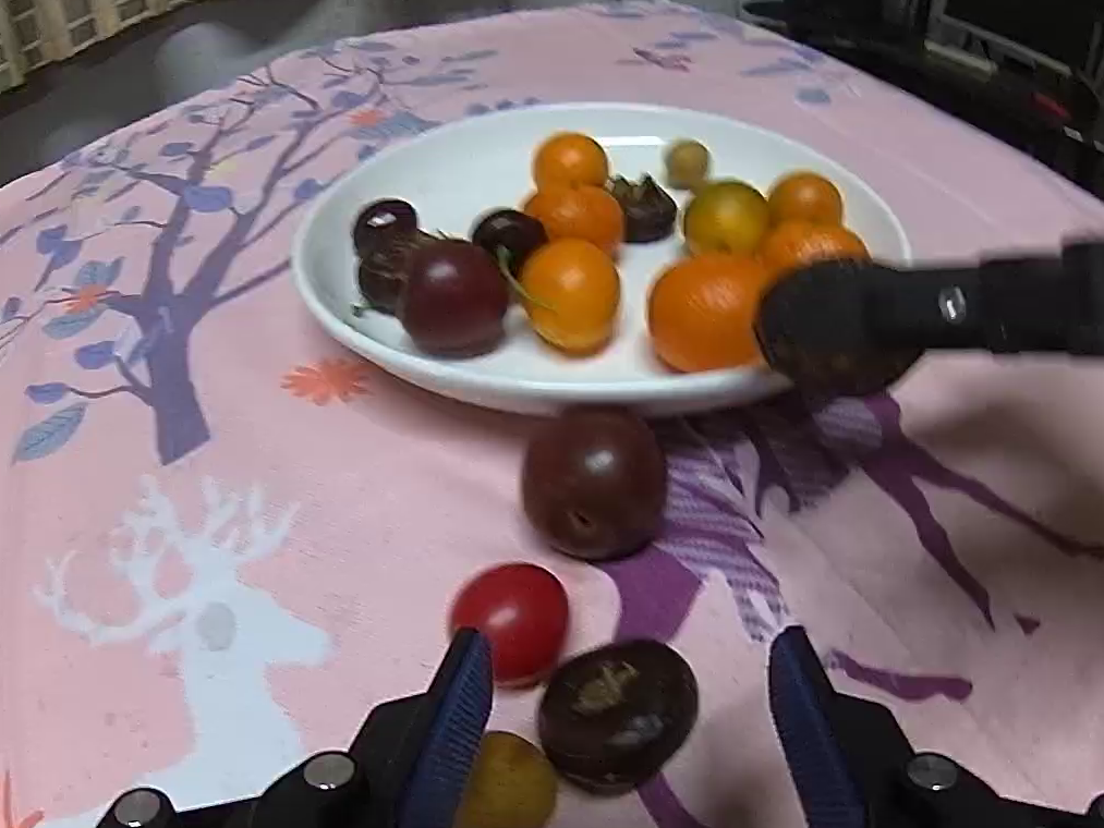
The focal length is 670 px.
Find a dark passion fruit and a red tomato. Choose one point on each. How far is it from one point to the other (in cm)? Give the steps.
Dark passion fruit: at (616, 713), depth ~ 13.6 cm
Red tomato: at (519, 605), depth ~ 15.1 cm
Offset across the image ~ 3.0 cm
Depth offset = 15.1 - 13.6 = 1.5 cm
Straight-line distance = sqrt(offset across the image**2 + depth offset**2) = sqrt(3.0**2 + 1.5**2) = 3.4 cm
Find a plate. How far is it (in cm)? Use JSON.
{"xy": [459, 171], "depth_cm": 31.9}
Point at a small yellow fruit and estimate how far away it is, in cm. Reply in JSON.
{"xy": [513, 787], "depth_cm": 12.8}
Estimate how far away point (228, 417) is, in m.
0.215
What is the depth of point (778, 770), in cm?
15.0
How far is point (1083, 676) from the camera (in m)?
0.161
